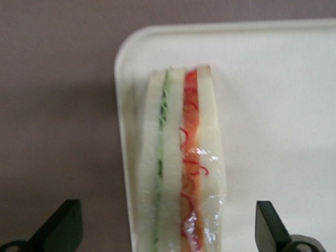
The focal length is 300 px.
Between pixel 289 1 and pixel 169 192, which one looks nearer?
pixel 169 192

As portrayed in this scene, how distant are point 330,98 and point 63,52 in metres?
0.220

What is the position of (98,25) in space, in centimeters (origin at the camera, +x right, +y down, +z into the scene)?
(-5.5, -8.0, 23.6)

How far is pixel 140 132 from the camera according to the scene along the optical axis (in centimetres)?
25.2

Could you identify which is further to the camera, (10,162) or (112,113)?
(10,162)

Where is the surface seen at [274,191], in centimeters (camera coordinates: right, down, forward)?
(9.2, 5.7, 25.3)

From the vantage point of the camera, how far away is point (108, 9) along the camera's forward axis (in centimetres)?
23.2

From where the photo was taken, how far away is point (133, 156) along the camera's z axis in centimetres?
25.9

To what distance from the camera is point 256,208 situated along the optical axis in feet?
0.465

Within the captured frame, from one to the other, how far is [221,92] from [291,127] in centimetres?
6.5

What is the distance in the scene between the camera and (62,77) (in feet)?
0.819

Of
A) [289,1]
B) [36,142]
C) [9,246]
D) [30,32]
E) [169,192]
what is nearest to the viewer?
[9,246]

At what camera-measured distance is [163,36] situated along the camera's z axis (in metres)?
0.232

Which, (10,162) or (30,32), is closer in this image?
(30,32)

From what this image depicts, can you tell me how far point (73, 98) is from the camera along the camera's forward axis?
25.3 centimetres

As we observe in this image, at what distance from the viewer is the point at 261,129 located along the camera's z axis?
241mm

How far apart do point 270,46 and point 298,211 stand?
145 mm

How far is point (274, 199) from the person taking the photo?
254mm

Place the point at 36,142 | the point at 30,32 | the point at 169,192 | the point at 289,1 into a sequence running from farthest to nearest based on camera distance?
1. the point at 36,142
2. the point at 30,32
3. the point at 289,1
4. the point at 169,192

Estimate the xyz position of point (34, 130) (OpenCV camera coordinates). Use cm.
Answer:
(-11.4, 0.3, 26.4)

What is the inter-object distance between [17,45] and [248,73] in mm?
189

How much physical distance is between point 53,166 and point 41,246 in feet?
0.522

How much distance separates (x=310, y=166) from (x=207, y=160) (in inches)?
4.88
